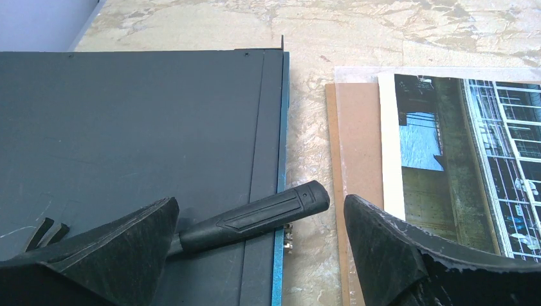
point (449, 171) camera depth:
0.201 m
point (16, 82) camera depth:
0.226 m
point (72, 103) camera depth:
0.210 m
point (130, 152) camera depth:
0.183 m
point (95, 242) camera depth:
0.084 m
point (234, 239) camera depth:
0.143 m
